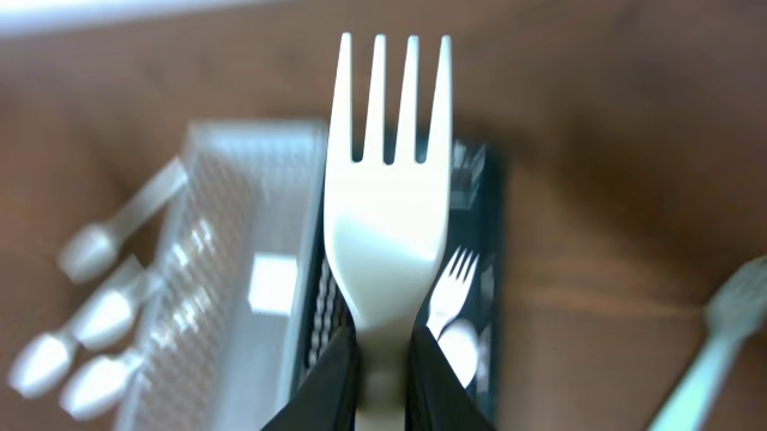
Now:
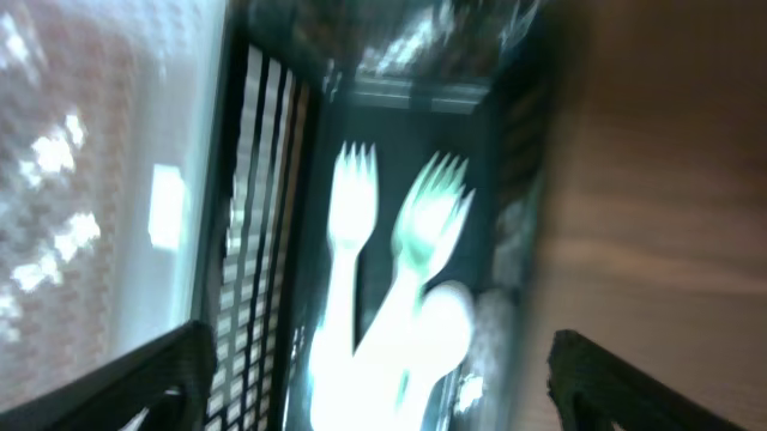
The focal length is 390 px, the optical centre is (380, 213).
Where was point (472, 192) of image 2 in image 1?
[475, 258]
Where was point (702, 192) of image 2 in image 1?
[630, 249]
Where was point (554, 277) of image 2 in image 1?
[539, 315]
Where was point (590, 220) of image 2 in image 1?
[558, 273]
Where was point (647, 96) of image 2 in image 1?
[582, 191]
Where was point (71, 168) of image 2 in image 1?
[201, 258]
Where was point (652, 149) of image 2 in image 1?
[591, 223]
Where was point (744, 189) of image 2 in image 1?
[657, 246]
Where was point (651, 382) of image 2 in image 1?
on the gripper
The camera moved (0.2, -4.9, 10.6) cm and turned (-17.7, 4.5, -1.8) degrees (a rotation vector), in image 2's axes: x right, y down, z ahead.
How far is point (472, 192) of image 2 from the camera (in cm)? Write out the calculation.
In image 1: (475, 258)
Lens distortion: small
With the camera's turn undone = (475, 258) rotated by (17.7, -4.5, 1.8) degrees = (444, 139)
Disparity in y = 139 - 192 = -53 px
Pixels from centre = 139 - 213 = -74 px
Depth = (focal length · move down - pixels from centre · move ahead) / disparity = (390 · (-4.9) - (-74) · 10.6) / (-53) = (-1911 - (-784.4)) / (-53) = -1126.6 / (-53) = 21.3 cm
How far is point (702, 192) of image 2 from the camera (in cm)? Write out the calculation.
In image 1: (630, 249)
Lens distortion: small
With the camera's turn undone = (630, 249) rotated by (17.7, -4.5, 1.8) degrees = (593, 135)
Disparity in x = 593 - 702 = -109 px
Pixels from centre = 593 - 380 = 213 px
Depth = (focal length · move right - pixels from centre · move ahead) / disparity = (390 · 0.2 - 213 · 10.6) / (-109) = (78 - 2257.8) / (-109) = -2179.8 / (-109) = 20.0 cm
